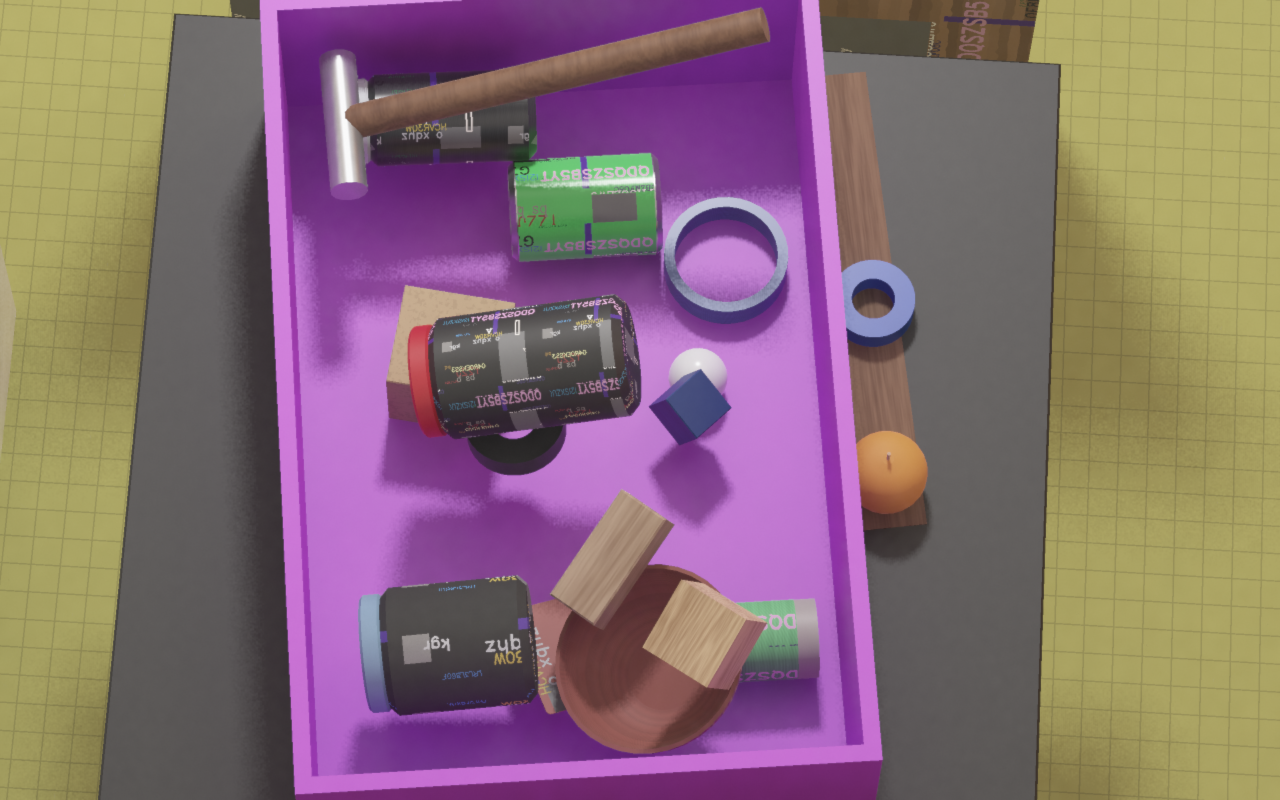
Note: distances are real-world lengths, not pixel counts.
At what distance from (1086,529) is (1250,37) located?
1.594ft

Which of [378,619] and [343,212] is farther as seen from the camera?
[343,212]

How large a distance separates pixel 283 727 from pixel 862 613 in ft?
1.45

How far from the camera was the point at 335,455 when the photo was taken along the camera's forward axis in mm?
4079

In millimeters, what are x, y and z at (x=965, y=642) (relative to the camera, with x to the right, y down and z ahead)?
(234, 174, 4035)

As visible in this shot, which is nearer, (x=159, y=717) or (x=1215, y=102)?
(x=159, y=717)

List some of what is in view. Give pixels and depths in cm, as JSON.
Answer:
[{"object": "bowl", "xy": [632, 677], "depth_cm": 396.3}, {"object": "hammer", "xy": [504, 86], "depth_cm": 400.7}]

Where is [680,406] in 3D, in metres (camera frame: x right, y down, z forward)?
(0.029, 0.005, 4.018)

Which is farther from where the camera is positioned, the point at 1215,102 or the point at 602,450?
the point at 1215,102

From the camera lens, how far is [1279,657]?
15.450 feet

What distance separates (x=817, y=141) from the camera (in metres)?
3.99

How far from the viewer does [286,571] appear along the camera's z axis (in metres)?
3.87

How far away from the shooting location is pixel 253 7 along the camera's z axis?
481.3cm

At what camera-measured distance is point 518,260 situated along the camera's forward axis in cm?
410.4

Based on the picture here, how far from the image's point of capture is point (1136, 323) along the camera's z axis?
4.82 m

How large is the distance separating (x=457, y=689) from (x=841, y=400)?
335 millimetres

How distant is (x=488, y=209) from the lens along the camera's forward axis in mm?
4152

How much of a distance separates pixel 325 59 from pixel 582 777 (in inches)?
23.15
